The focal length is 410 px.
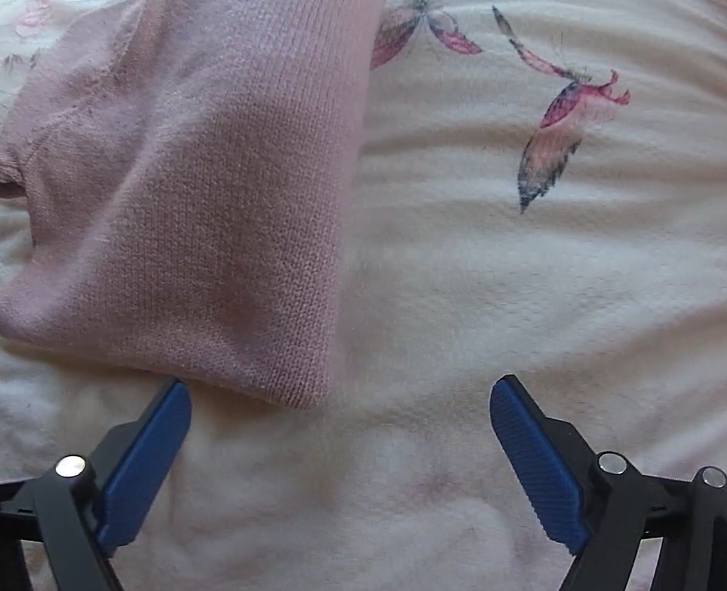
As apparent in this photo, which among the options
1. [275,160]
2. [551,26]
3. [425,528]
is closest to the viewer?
[275,160]

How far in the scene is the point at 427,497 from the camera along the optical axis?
171mm

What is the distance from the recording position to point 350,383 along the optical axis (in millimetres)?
181

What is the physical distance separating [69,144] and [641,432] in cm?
34.4

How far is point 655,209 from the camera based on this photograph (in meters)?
0.188

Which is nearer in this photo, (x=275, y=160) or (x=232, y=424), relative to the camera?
(x=275, y=160)

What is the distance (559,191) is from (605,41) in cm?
12.5

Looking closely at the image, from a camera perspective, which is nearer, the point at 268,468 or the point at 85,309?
the point at 85,309

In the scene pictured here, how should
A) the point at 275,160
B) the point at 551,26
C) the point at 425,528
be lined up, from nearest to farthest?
the point at 275,160 → the point at 425,528 → the point at 551,26

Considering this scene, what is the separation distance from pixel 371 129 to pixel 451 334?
0.117m

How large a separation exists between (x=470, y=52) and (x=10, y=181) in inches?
11.16

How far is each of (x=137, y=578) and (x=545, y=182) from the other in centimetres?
32.1

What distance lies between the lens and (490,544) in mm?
165

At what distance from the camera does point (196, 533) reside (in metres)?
0.170

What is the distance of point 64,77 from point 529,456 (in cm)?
30.0

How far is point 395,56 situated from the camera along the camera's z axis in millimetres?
213

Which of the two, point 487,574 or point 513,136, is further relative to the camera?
point 513,136

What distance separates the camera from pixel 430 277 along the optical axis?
19.0cm

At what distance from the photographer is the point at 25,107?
0.543 ft

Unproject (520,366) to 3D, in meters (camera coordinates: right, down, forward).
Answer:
(0.073, 0.034, 0.178)

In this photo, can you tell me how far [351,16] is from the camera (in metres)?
0.156

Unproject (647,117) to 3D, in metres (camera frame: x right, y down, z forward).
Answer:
(0.181, -0.107, 0.191)

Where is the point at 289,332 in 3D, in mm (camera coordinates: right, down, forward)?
(-27, 14, 147)
